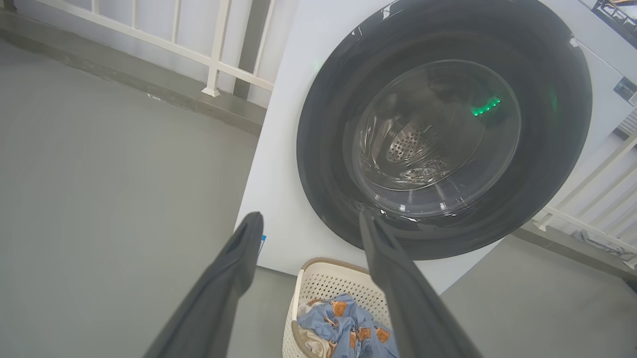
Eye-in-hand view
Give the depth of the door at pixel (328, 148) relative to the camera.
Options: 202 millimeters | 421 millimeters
421 millimeters
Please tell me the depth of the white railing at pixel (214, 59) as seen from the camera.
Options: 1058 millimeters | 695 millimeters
1058 millimeters
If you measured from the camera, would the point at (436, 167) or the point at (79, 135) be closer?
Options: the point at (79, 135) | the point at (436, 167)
the point at (436, 167)
